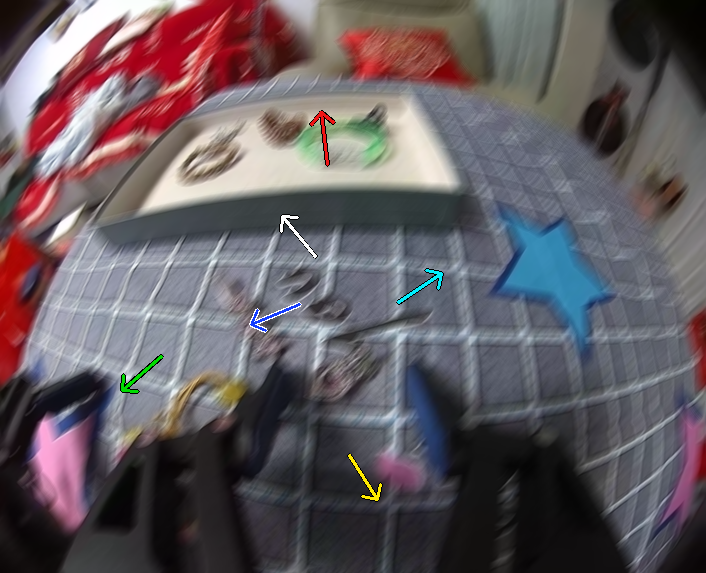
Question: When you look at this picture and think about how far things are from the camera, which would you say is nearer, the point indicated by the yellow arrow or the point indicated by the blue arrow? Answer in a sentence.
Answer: Of the point indicated by the yellow arrow and the point indicated by the blue arrow, the one in front from the camera's view is the point indicated by the yellow arrow.

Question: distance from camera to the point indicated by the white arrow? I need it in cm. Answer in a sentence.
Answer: From the lens, the point indicated by the white arrow is about 16.0 centimeters away.

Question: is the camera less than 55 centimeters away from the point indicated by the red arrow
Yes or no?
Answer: yes

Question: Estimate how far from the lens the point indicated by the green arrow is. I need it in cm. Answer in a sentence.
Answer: The distance between the lens and the point indicated by the green arrow is 11.9 centimeters.

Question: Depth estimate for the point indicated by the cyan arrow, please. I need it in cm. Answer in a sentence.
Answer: Along the camera's viewing axis, the point indicated by the cyan arrow is 15.5 centimeters out.

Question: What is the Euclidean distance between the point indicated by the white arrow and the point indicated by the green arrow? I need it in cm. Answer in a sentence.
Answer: From the point indicated by the white arrow to the point indicated by the green arrow it is 15.2 centimeters.

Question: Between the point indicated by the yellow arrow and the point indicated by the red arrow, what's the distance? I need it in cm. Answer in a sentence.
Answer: The estimated distance from the point indicated by the red arrow to the point indicated by the yellow arrow is 36.4 centimeters.

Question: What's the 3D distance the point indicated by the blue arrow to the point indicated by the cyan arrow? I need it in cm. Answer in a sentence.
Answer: The segment joining the point indicated by the blue arrow and the point indicated by the cyan arrow has a length of 11.1 centimeters.

